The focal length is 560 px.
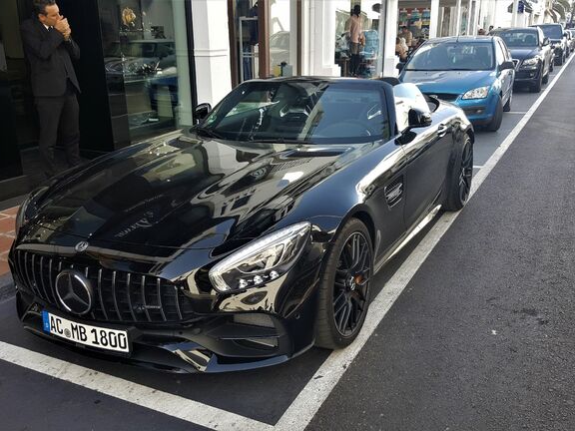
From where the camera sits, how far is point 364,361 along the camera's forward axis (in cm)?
306

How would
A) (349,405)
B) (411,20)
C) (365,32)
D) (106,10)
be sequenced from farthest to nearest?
(411,20) > (365,32) > (106,10) > (349,405)

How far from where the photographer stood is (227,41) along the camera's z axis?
29.1 ft

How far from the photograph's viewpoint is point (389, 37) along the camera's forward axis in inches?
679

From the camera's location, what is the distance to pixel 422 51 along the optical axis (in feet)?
34.6

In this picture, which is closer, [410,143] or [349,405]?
[349,405]

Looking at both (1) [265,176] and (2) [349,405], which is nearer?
(2) [349,405]

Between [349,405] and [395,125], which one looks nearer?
[349,405]

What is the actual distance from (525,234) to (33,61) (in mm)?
5283

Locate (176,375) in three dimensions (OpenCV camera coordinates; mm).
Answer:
(-579, 833, 2894)

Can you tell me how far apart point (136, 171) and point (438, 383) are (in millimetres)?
2146

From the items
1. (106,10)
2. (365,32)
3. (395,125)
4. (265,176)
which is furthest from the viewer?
(365,32)

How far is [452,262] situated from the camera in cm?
441

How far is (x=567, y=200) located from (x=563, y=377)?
366 cm

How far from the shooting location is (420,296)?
3835 mm

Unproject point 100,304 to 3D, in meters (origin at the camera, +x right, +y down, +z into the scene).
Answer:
(-0.88, 0.42, 2.61)

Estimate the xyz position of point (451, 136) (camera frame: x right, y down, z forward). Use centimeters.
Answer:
(149, -72, 507)

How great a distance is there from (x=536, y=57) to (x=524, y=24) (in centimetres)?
3964

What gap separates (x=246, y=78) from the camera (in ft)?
35.8

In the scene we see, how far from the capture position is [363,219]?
3.28 meters

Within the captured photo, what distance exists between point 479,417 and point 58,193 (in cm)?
261

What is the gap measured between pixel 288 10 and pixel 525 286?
9.77m

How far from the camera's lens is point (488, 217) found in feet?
18.0
